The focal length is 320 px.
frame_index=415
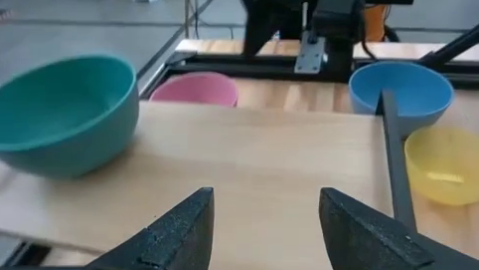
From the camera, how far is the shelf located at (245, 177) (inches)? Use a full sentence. Measured from the camera, the shelf located at (245, 177) is 11.3 inches away.
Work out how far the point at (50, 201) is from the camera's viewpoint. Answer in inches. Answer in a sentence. The distance from the camera to the point at (50, 201) comes out to 11.3 inches.
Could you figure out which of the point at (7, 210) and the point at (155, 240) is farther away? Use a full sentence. Between the point at (7, 210) and the point at (155, 240), the greater distance from the camera belongs to the point at (7, 210).
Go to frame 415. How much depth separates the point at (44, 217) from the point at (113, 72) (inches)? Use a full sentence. Measured from the camera, the point at (113, 72) sits behind the point at (44, 217) by 2.7 inches.
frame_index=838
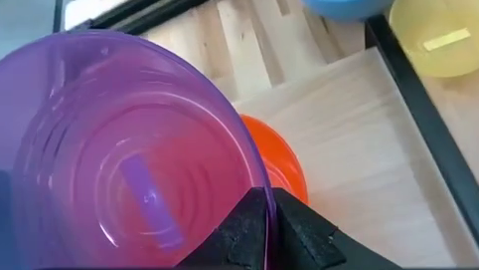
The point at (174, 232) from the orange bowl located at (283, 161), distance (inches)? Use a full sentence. The 3D distance between the point at (174, 232) and the orange bowl located at (283, 161) comes to 2.9 inches.
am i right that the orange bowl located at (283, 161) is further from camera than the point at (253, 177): Yep
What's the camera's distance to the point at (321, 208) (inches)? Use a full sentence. The camera sees the point at (321, 208) at a depth of 7.8 inches.
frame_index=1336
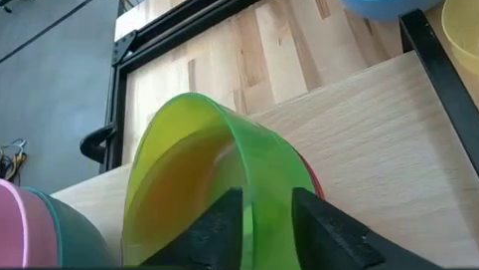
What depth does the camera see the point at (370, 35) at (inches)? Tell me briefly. The depth at the point at (370, 35) is 15.2 inches.
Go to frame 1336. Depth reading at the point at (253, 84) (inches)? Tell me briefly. The point at (253, 84) sits 17.5 inches from the camera.
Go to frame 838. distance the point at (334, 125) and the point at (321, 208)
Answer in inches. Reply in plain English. Straight-line distance, the point at (334, 125) to the point at (321, 208): 2.2 inches.
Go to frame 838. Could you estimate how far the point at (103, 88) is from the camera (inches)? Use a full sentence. The point at (103, 88) lies at roughly 5.1 inches from the camera.
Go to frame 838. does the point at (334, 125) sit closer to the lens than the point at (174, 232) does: Nope
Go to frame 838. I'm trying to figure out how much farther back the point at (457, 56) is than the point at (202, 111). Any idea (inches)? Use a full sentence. The additional distance from the camera to the point at (457, 56), beyond the point at (202, 111), is 8.8 inches.
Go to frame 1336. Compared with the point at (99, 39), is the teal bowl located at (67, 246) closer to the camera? Yep
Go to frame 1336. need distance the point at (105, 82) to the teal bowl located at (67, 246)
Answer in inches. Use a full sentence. A straight line from the point at (105, 82) to the teal bowl located at (67, 246) would be 95.0 inches long.
